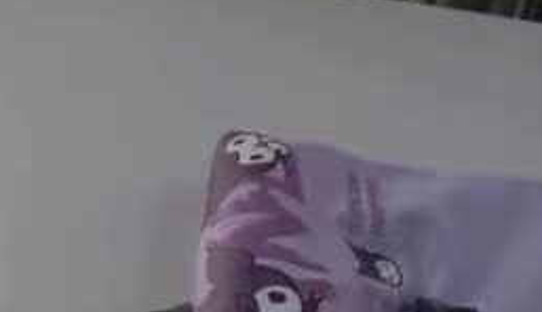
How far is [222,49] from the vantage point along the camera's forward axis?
1.397 feet

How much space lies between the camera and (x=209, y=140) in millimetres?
338

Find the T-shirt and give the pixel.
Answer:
[479,283]

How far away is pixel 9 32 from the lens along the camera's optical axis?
39.5 centimetres

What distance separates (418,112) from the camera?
15.74 inches

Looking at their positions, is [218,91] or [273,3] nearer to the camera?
[218,91]

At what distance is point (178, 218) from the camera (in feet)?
0.940

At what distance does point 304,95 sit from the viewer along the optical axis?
393 millimetres

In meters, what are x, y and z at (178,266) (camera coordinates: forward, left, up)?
(0.263, 0.035, -0.042)

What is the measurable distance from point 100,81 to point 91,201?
103 mm

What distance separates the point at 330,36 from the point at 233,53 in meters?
0.081

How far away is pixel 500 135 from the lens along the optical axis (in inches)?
15.53

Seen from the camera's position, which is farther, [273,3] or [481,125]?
[273,3]

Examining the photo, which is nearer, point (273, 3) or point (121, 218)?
point (121, 218)

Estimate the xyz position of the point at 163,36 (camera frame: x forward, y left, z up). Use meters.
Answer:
(0.425, 0.066, 0.073)

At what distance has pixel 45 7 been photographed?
0.433 m

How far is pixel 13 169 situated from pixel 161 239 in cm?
7.3

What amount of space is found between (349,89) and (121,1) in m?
0.167
